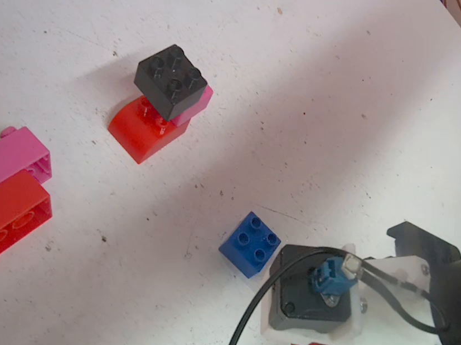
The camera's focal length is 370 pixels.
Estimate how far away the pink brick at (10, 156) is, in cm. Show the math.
Actual span ≈ 2.7 cm
Edge pixels: (7, 127), (12, 175)
Span in pixels = sqrt((12 - 7)^2 + (175 - 127)^2) = 48 px
Distance from the camera = focal length * actual span / span in pixels = 370 * 2.7 / 48 = 20.8 cm
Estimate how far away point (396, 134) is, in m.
0.415
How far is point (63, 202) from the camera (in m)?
0.236
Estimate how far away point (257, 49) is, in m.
0.358
